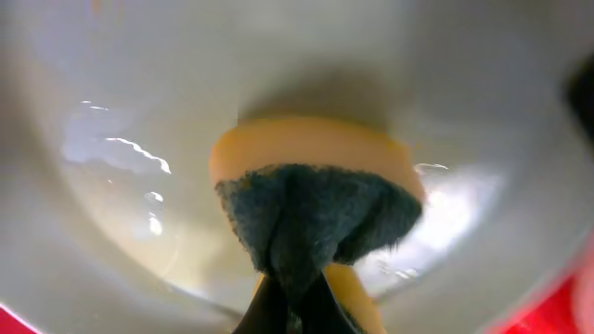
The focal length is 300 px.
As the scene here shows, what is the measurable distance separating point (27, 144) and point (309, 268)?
0.302 ft

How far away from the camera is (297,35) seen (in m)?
0.082

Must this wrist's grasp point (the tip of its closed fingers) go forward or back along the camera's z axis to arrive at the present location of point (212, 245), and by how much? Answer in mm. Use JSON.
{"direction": "forward", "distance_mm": 20}

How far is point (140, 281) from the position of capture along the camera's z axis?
0.122m

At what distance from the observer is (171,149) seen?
97 millimetres

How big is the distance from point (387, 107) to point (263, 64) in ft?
0.133

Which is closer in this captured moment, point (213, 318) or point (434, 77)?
point (434, 77)

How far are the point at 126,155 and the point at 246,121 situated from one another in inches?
1.59

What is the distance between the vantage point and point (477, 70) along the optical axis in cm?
9.2

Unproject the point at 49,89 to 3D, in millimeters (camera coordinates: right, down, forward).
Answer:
(-70, -22, 84)

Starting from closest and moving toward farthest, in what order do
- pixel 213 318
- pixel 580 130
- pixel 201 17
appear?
pixel 201 17 → pixel 580 130 → pixel 213 318

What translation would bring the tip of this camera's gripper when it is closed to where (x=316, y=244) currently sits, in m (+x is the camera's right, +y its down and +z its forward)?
(0.005, -0.015, -0.023)

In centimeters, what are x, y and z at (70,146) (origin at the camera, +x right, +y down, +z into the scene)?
(-7.1, -0.7, 9.3)

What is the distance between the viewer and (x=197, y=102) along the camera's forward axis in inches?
3.56

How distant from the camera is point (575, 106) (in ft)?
0.317

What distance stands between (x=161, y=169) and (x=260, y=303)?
0.059 meters

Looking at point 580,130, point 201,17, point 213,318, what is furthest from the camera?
point 213,318

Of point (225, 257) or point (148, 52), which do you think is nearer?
point (148, 52)

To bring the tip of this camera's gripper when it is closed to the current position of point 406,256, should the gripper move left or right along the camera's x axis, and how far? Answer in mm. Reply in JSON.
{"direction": "right", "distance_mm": 44}

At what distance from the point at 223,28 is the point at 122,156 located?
0.052m

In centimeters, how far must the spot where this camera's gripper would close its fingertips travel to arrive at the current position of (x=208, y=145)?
5.0

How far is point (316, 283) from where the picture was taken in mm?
75

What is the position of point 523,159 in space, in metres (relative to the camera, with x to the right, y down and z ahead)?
(0.080, -0.003, 0.106)

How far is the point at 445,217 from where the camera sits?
0.374ft

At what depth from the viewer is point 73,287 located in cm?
11.4

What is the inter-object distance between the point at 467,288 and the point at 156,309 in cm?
13.0

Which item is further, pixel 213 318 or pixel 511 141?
pixel 213 318
